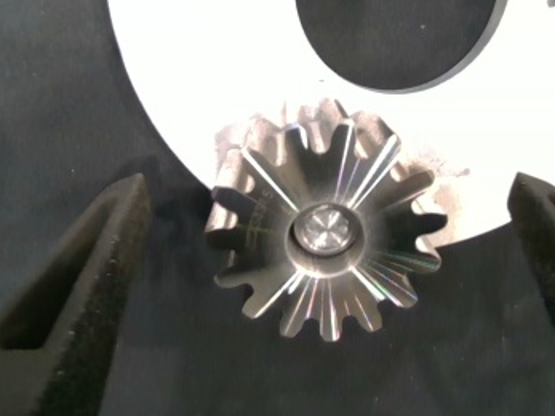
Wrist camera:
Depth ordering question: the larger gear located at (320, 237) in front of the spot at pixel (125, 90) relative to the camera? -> Yep.
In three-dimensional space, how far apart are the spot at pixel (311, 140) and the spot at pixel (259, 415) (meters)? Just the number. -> 0.105
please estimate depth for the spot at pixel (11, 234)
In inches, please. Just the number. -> 5.9
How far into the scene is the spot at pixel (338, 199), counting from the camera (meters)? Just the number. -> 0.108
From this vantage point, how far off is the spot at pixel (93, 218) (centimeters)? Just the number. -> 10.9
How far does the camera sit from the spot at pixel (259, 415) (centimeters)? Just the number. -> 17.4
